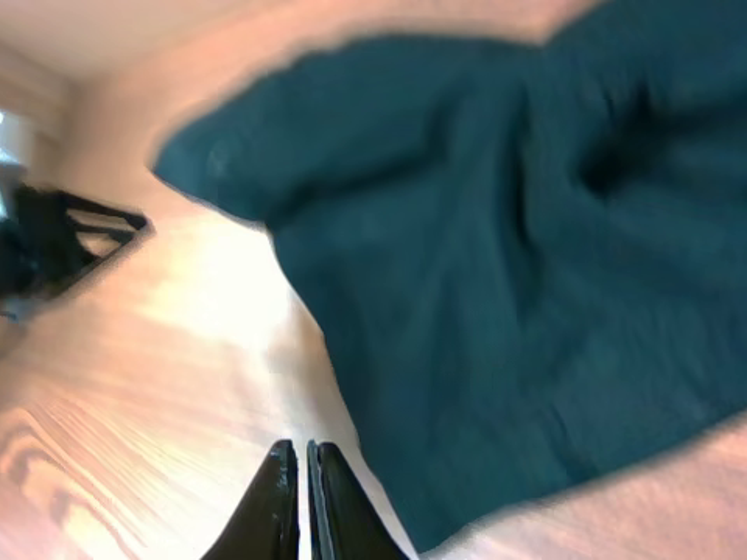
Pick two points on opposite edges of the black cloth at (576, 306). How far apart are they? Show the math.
True size ≈ 28.7 cm
Opposite edges: (464, 39), (640, 459)
Size in pixels = sqrt((640 - 464)^2 + (459 - 39)^2) = 455 px
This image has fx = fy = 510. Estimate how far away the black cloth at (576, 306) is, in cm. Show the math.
Distance = focal length * true size / size in pixels = 510 * 28.7 / 455 = 32.2 cm
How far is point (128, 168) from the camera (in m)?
0.700
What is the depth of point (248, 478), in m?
0.441
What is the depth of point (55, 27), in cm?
73.2
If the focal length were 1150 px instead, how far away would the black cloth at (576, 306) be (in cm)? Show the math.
Distance = focal length * true size / size in pixels = 1150 * 28.7 / 455 = 72.5 cm
